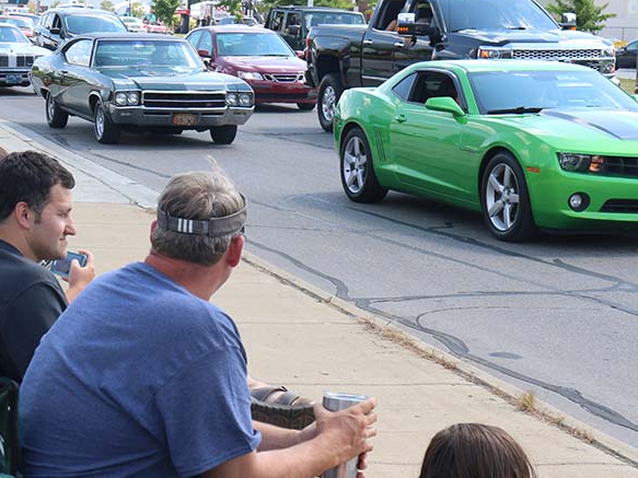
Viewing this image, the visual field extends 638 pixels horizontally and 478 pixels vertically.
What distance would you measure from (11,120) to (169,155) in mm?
6055

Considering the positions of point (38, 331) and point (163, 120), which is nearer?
point (38, 331)

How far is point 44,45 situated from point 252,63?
9.68 meters

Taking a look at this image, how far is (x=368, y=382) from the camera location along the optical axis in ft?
22.2

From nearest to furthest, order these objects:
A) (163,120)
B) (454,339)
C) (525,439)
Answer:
1. (525,439)
2. (454,339)
3. (163,120)

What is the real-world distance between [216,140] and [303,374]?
13115 millimetres

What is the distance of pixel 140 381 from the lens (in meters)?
2.98

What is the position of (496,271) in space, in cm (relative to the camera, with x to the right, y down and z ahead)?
(137, 25, 1012)

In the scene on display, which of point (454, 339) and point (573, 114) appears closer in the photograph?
point (454, 339)

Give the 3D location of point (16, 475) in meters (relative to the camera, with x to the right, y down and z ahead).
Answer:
(-0.72, 0.56, 3.05)

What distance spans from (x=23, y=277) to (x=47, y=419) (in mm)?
818

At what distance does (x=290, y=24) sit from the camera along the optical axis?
32814 mm

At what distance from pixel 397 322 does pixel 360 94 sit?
5.64 metres

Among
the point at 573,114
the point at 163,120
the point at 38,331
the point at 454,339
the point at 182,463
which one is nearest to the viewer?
the point at 182,463

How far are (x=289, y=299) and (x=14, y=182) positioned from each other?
15.9 feet

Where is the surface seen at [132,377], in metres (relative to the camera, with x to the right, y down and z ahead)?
(-0.43, 0.32, 2.98)

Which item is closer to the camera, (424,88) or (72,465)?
(72,465)

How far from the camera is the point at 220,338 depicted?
9.84 ft

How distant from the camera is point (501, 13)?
20.0 meters

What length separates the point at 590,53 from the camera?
19.5m

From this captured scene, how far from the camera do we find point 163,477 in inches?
122

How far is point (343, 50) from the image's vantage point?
844 inches

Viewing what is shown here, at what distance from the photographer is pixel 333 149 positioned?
63.4 feet
